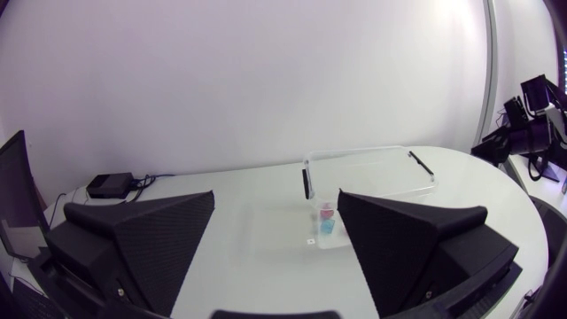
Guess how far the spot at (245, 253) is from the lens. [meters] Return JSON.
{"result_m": 0.425}
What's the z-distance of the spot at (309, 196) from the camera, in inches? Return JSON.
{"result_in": 14.0}
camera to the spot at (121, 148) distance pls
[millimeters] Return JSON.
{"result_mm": 681}
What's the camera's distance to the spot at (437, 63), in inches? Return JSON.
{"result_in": 26.0}
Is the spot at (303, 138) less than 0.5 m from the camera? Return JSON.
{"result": false}
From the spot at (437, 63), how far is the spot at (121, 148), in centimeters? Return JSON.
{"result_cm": 148.2}
